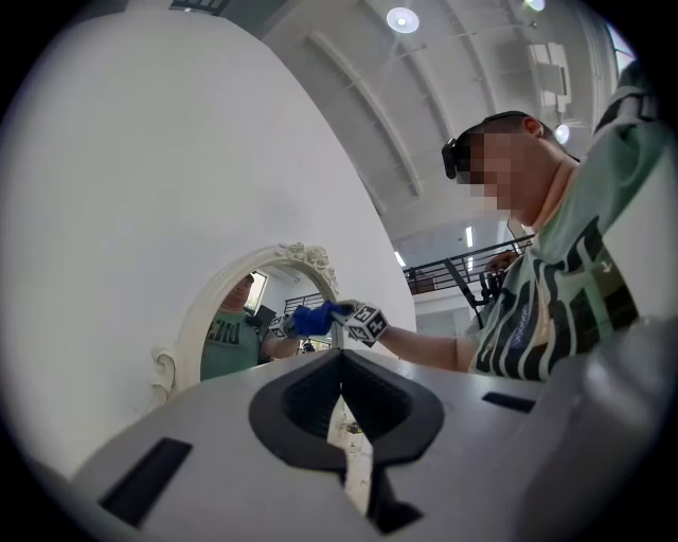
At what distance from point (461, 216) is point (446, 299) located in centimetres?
314.6

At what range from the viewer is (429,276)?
4.139 m

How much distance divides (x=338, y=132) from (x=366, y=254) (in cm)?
439.2

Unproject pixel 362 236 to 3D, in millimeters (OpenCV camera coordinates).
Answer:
(164, -244, 1094)

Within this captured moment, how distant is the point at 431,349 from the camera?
0.390 metres

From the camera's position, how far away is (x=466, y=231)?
181.84 inches

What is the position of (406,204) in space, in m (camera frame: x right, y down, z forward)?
(2.419, -2.417, 5.290)

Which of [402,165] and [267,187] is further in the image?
[402,165]

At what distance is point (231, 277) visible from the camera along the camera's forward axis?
0.326m

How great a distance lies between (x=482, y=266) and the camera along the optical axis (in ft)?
11.643

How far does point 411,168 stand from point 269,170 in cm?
524.6

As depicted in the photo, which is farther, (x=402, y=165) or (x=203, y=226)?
(x=402, y=165)

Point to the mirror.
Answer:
[238, 324]

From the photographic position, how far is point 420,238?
17.391 feet

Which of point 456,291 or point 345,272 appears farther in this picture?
point 456,291

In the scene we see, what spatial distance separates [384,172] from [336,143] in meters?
3.943

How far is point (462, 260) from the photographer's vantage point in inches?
148.15

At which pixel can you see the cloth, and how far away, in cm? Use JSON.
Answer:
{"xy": [310, 319], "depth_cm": 50.1}

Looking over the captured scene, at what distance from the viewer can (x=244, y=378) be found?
63mm
